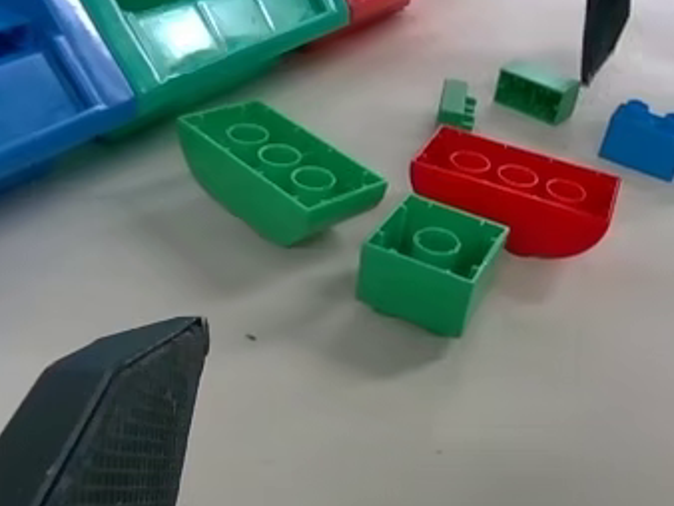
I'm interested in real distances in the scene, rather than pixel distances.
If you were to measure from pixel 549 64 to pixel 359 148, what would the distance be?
0.458 ft

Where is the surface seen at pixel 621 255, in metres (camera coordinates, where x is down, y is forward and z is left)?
(0.001, 0.241, -0.089)

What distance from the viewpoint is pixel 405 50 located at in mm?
367

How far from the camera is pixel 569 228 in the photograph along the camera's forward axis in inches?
8.72

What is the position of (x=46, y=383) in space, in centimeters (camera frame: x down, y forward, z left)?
(1.3, 7.8, 2.8)

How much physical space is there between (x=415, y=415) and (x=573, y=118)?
19.4cm

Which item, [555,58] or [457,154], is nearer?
[457,154]

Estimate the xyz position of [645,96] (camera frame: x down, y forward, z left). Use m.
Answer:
(-0.072, 0.351, -0.140)

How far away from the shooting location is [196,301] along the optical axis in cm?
20.5

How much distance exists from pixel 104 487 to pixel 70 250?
0.156 m

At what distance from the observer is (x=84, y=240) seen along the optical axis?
22.2 centimetres

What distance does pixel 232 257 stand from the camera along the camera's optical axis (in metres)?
0.222

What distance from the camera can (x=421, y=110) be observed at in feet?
1.037

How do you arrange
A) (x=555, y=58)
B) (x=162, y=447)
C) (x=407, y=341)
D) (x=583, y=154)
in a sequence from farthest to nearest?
(x=555, y=58), (x=583, y=154), (x=407, y=341), (x=162, y=447)

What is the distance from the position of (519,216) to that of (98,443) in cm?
17.5

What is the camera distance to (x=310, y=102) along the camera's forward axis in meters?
0.310

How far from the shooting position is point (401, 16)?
0.405m

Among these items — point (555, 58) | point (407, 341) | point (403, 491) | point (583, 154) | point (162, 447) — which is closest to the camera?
point (162, 447)

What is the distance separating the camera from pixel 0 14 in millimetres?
222

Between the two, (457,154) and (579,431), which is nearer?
(579,431)

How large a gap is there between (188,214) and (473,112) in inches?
5.36

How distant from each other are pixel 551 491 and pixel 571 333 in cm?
5.8

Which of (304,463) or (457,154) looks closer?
(304,463)
